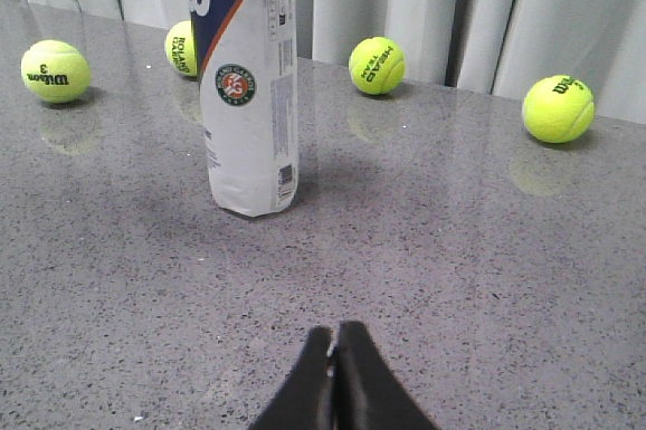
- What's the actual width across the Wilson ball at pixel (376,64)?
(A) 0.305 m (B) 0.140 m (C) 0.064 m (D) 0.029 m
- (C) 0.064 m
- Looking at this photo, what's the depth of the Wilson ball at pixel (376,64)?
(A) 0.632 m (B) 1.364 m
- (A) 0.632 m
